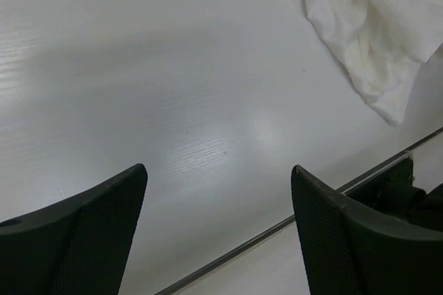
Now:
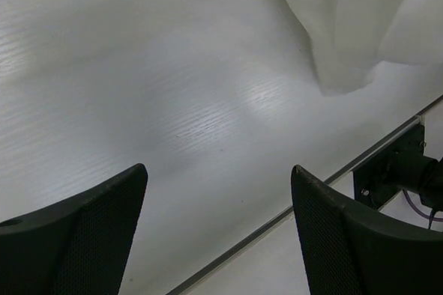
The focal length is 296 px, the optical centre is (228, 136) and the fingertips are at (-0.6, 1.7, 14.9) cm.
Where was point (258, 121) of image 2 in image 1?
[260, 145]
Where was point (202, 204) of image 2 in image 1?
[199, 214]
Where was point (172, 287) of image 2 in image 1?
[164, 290]
